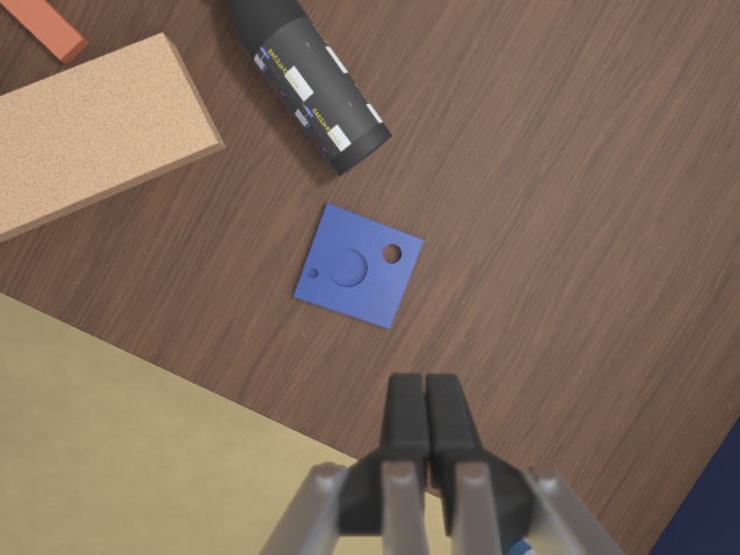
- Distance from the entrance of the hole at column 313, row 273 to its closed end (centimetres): 0.6
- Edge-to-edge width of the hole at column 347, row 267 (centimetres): 4.1
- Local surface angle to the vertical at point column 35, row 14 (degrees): 90
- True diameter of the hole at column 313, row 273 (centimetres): 1.0
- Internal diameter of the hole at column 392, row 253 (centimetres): 2.1
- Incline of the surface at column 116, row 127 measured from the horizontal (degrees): 0
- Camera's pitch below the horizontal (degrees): 80
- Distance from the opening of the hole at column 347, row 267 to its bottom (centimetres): 0.6
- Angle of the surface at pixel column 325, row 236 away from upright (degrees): 90
